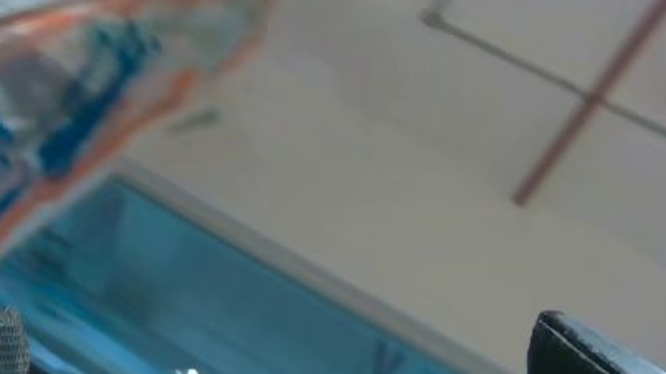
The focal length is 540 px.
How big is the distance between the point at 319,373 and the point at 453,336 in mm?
1312

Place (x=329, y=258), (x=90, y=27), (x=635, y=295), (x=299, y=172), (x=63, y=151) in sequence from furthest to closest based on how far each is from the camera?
(x=635, y=295), (x=299, y=172), (x=329, y=258), (x=63, y=151), (x=90, y=27)

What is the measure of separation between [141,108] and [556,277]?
3.980ft

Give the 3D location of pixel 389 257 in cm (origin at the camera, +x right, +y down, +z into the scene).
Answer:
(13.1, 17.0, 135.7)

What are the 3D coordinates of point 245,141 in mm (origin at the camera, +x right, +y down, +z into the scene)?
(-244, -125, 1454)

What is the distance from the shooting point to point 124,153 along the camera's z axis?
1203 millimetres

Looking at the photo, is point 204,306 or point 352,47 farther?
point 204,306

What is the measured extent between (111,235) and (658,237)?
2.166 metres

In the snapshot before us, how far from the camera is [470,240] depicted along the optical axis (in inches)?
61.26

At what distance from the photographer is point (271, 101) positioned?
5.430ft

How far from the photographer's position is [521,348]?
1.321 metres

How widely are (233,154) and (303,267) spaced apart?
14.41 inches

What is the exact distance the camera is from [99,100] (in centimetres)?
98.6

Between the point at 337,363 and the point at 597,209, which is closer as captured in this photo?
the point at 597,209

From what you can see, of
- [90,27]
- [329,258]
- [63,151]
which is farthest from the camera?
[329,258]

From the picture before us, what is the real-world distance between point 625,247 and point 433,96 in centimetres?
79.0

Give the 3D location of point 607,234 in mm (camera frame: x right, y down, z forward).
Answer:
(894, 150, 1891)

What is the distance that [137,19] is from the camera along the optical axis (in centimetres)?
96.8

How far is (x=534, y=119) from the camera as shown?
6.069 ft

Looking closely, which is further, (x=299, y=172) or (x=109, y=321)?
(x=109, y=321)

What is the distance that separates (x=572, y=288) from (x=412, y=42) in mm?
894

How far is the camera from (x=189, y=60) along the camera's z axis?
1.298 meters

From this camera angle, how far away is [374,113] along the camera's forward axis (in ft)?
6.162
